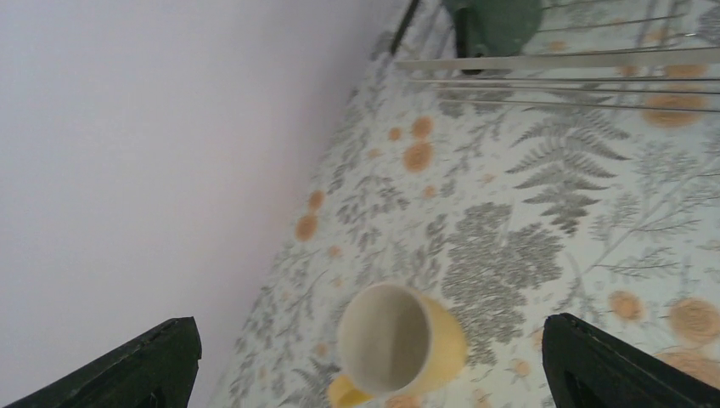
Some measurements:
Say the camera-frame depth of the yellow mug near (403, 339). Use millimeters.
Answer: 339 mm
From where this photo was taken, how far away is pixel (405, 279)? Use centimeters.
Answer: 39.2 cm
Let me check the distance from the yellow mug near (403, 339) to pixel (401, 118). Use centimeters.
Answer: 27.7 cm
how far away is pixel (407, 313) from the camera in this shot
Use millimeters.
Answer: 322 mm
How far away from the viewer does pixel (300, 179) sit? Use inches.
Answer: 20.7 in
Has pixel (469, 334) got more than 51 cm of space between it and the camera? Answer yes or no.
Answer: no
